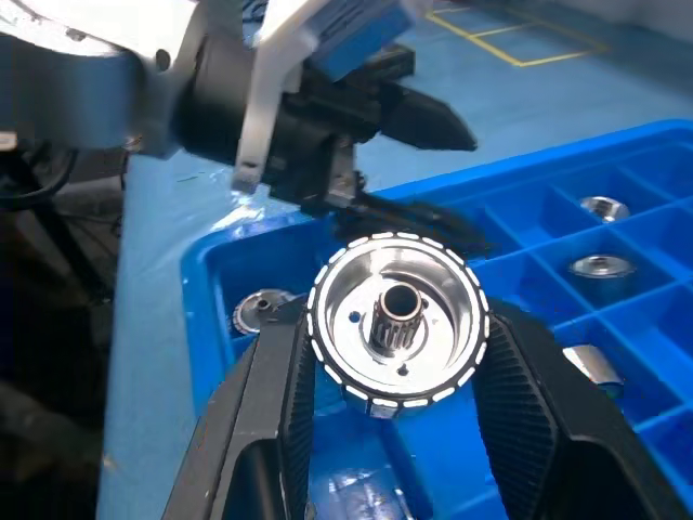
- camera-to-point (213, 336) distance: 7 inches
- lens-to-point (540, 263) distance: 9 inches
- depth order point (374, 21) vs point (338, 437) - farther: Point (338, 437)
- camera-to-point (468, 328) distance: 3 inches
- depth to point (134, 287): 11 inches
